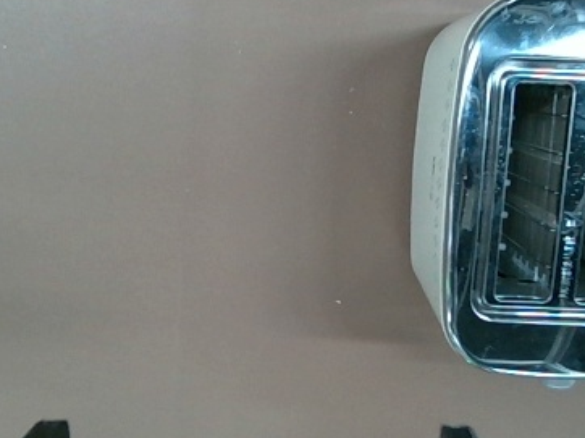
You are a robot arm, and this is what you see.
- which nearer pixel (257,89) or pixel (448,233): pixel (448,233)
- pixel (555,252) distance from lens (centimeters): 40
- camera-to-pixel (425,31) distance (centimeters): 54
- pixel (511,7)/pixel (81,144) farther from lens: pixel (81,144)
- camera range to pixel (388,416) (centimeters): 61
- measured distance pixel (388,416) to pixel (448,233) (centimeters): 28
